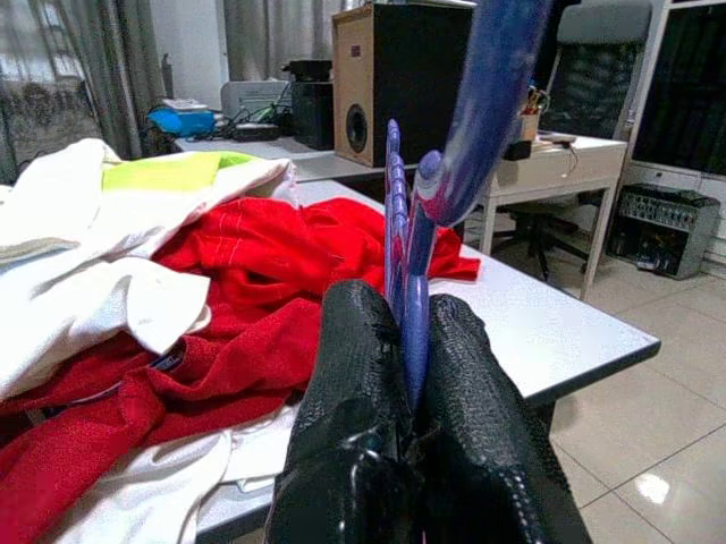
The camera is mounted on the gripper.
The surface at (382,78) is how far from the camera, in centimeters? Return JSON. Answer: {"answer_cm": 97.9}
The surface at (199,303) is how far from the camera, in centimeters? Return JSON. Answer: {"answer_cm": 28.6}
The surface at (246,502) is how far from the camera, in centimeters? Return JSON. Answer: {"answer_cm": 24.9}
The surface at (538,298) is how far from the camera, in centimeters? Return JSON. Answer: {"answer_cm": 46.1}
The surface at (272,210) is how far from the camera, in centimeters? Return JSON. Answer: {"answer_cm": 39.3}
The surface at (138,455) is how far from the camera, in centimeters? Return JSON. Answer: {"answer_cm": 23.8}
